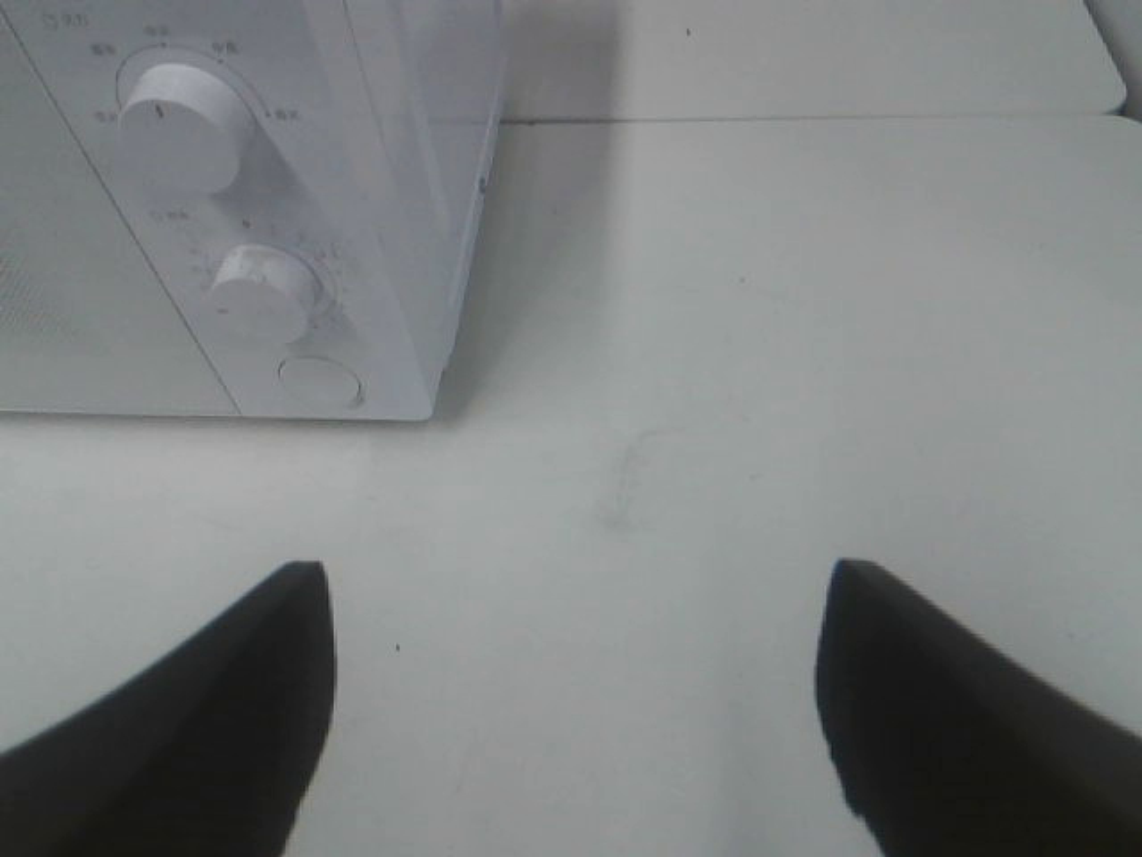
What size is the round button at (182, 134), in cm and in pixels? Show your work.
Actual size ≈ 3.9 cm
Edge pixels: (163, 184), (207, 73)
Size in pixels = √((207 − 163)² + (184 − 73)²) = 119 px
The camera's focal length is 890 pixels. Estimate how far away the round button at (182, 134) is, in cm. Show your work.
Depth = focal length × actual size / size in pixels = 890 × 3.9 / 119 = 29.2 cm
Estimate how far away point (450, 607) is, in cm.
37.3
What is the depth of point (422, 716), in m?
0.346
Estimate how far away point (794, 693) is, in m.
0.343
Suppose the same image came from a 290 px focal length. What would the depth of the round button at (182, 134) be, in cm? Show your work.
Depth = focal length × actual size / size in pixels = 290 × 3.9 / 119 = 9.5 cm
